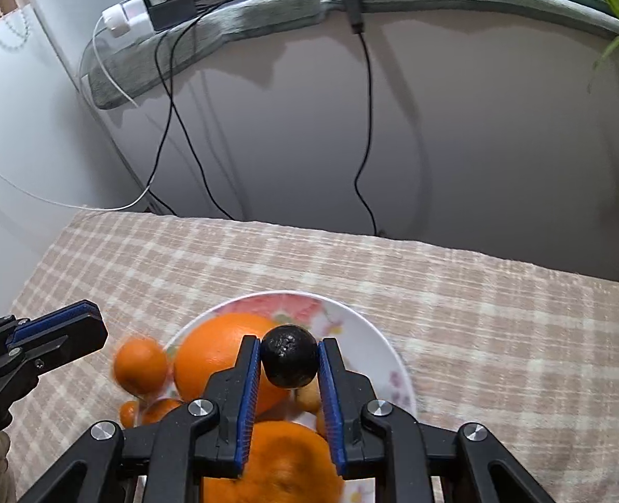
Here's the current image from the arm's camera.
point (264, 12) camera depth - 26 cm.
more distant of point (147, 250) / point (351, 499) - Point (147, 250).
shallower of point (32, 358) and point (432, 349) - Point (32, 358).
